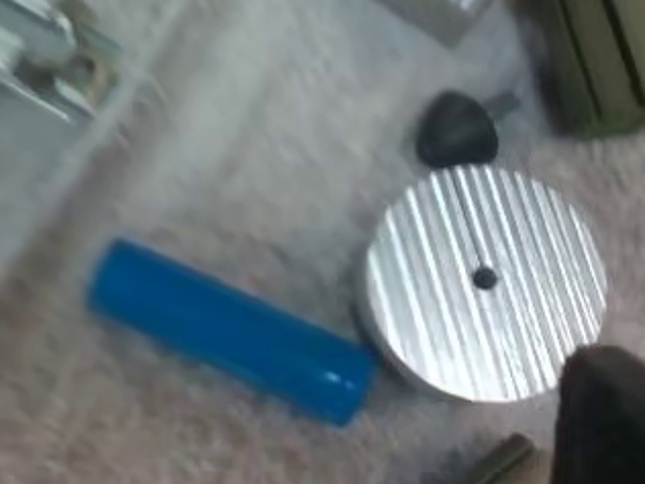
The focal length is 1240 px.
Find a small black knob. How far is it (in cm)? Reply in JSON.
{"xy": [460, 129], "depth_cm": 28.0}
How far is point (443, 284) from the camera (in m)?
0.254
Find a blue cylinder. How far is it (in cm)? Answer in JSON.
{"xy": [231, 331], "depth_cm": 26.4}
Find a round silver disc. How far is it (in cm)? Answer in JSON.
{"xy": [484, 280], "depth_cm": 25.3}
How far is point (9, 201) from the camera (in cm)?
28.7
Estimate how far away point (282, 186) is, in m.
0.287
